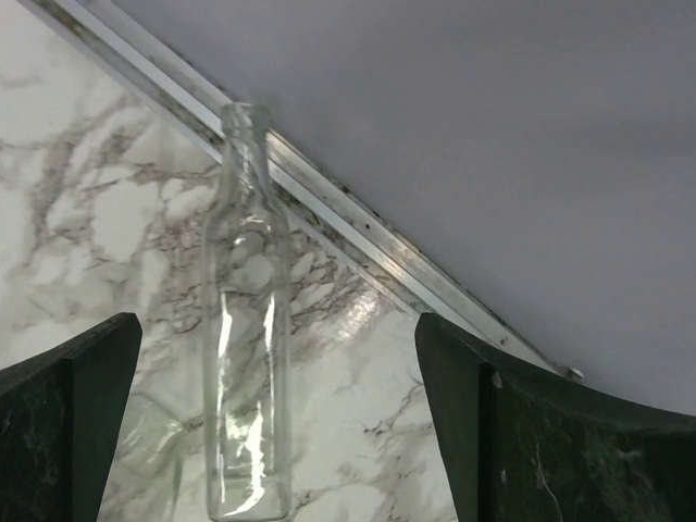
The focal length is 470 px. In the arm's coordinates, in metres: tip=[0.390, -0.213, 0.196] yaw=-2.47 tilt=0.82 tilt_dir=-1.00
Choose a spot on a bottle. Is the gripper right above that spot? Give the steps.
Bottle: at (247, 233)
Where the gripper would land: (262, 275)
Offset right in the picture ≈ -0.010 m
Offset up in the picture ≈ 0.029 m
Picture right, in the arm's axes = (cos(yaw), sin(yaw)) = (cos(-2.47), sin(-2.47)) = (-0.783, -0.622)
Picture up, in the arm's axes = (-sin(yaw), cos(yaw)) = (0.622, -0.783)
Move = offset right × picture right + offset up × picture up = -0.010 × (-0.783, -0.622) + 0.029 × (0.622, -0.783) = (0.026, -0.016) m
New position = tip + move = (0.390, -0.213) + (0.026, -0.016) = (0.416, -0.229) m
Distance to move = √(0.026² + (-0.016)²) = 0.031 m
Lined up (within 0.02 m)? 0.031 ≥ 0.02, so no
